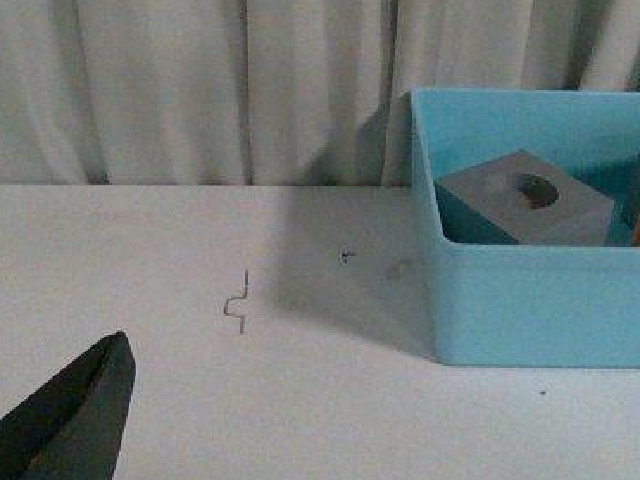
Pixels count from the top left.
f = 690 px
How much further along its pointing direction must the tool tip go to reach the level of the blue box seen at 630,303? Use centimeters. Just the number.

25.5

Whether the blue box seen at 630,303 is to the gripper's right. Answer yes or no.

Yes.

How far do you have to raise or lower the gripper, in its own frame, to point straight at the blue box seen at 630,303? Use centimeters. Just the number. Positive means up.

-19.8

